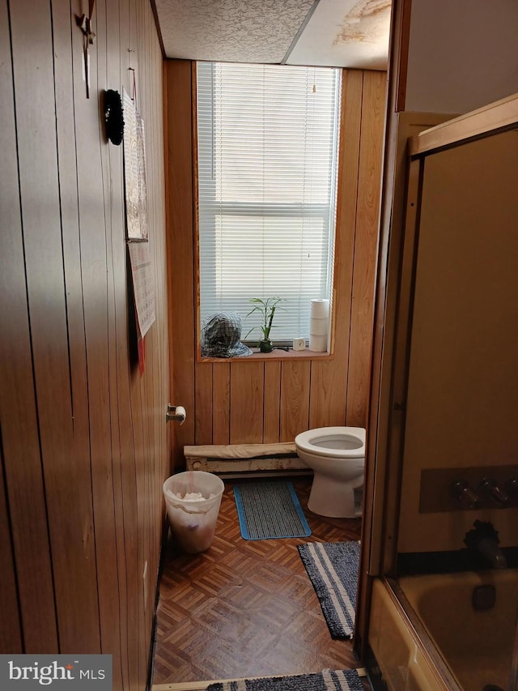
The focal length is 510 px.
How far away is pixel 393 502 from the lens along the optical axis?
69.1 inches

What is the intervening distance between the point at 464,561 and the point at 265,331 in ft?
6.10

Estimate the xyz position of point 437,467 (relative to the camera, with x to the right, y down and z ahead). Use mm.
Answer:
(634, 431, 1812)

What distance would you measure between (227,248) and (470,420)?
6.31 ft

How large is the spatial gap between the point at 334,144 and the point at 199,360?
1.56m

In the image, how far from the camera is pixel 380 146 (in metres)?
3.08

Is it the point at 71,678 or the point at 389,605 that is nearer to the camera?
the point at 71,678

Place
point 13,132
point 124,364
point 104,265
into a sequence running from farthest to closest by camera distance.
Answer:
point 124,364
point 104,265
point 13,132

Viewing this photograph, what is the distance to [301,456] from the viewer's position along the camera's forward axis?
2.88 meters

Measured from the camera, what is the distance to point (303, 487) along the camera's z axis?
320cm

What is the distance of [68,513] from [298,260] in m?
2.77

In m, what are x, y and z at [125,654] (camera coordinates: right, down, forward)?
(-0.31, 0.72, 1.20)

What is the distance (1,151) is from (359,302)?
114 inches

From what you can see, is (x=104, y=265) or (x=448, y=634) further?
(x=448, y=634)

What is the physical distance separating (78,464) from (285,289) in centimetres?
267

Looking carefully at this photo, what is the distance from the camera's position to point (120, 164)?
1.18 m

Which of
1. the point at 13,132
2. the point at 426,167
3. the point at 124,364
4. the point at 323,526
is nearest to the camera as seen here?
the point at 13,132

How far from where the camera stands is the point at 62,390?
27.3 inches

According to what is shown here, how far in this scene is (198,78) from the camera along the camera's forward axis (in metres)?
2.99

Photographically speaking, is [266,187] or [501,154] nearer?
[501,154]

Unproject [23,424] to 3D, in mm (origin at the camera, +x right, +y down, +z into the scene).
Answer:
(-253, 84, 548)

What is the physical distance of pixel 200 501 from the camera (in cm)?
233

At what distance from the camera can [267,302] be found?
11.0ft
